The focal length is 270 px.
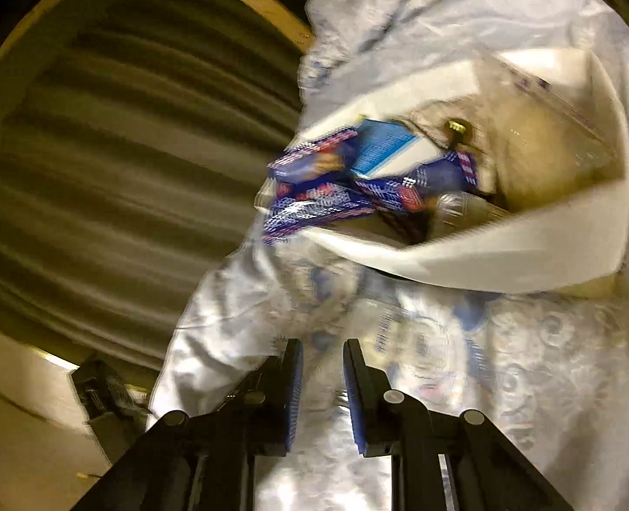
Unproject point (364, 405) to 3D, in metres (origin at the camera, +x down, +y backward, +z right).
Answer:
(0.047, -0.073, 0.015)

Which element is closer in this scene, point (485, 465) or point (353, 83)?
point (485, 465)

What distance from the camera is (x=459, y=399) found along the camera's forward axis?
0.434 feet

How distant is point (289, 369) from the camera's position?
0.315ft

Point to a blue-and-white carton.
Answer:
(391, 152)

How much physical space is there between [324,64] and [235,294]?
1.459 ft

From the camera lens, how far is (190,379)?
298 mm

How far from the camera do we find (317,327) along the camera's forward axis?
0.265 meters

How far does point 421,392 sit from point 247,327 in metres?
0.222

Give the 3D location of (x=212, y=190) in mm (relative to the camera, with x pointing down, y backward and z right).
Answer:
(-263, -986, -403)

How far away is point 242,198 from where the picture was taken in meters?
1.059

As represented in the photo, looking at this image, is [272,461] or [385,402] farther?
[272,461]

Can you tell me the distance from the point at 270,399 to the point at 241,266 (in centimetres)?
33.3

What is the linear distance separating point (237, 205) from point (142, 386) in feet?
2.779

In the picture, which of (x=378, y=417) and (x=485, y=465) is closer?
(x=485, y=465)

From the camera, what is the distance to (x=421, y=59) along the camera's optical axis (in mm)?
280

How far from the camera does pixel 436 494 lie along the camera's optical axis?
0.118ft

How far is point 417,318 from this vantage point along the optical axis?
19.2 cm
